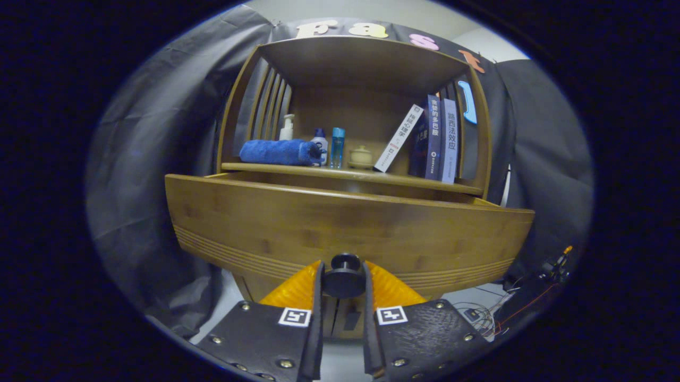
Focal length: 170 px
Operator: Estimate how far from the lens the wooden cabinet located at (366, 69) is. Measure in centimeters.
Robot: 37.8
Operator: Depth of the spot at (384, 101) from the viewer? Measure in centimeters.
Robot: 55.5
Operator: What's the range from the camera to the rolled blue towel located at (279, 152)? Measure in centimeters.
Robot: 33.0
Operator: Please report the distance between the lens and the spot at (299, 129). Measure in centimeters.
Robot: 59.7
